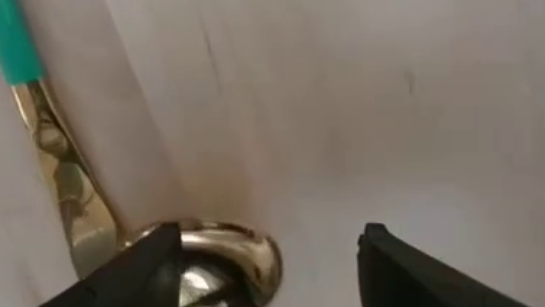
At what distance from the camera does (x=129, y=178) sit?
0.134 m

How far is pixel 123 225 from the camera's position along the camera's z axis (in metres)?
0.139

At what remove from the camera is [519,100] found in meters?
0.122

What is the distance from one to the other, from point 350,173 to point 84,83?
0.254 feet

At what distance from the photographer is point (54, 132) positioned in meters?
0.126

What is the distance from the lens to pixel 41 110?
12.3cm

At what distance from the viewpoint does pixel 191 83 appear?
123mm

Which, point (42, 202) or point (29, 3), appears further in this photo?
point (42, 202)

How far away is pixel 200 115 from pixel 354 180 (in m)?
0.046

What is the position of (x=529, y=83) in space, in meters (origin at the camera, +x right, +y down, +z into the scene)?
(0.063, -0.017, 0.120)

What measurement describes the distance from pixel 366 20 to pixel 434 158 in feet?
0.134

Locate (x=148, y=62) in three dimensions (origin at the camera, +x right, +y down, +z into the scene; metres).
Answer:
(-0.033, -0.024, 0.122)

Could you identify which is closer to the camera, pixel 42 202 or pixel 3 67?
pixel 3 67

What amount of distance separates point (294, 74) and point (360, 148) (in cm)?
2.7

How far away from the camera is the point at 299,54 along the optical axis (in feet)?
0.393

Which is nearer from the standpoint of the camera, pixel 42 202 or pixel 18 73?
pixel 18 73

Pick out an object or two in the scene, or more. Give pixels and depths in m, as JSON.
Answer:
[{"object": "bowl", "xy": [194, 277], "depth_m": 0.124}]

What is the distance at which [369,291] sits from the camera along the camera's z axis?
0.325ft
